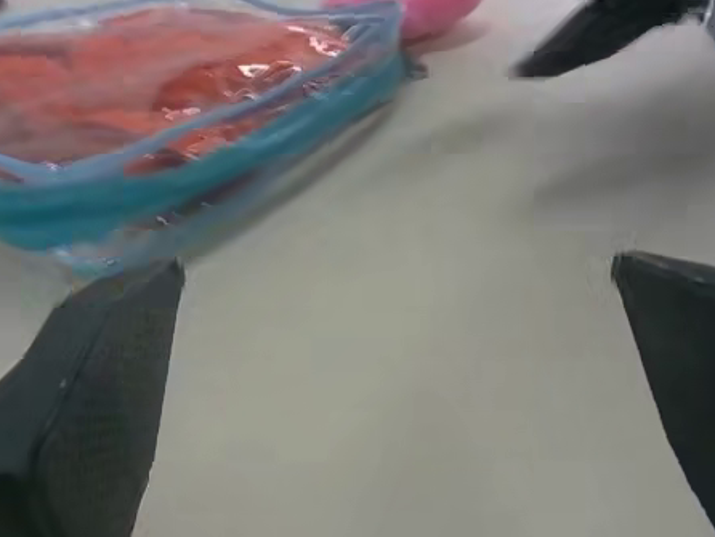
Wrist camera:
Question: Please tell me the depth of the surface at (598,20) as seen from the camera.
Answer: 0.262 m

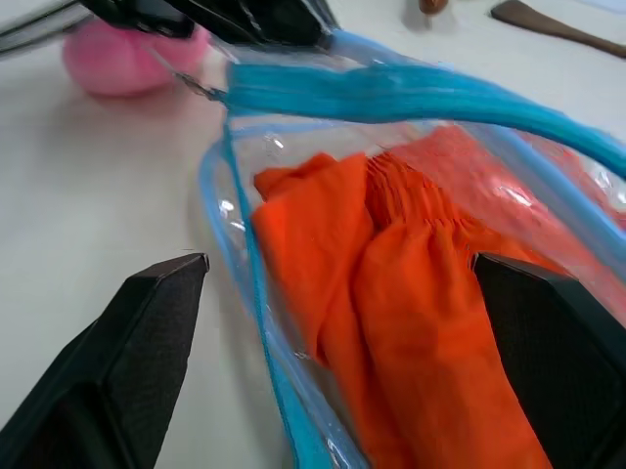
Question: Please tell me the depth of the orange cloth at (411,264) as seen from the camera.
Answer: 0.151 m

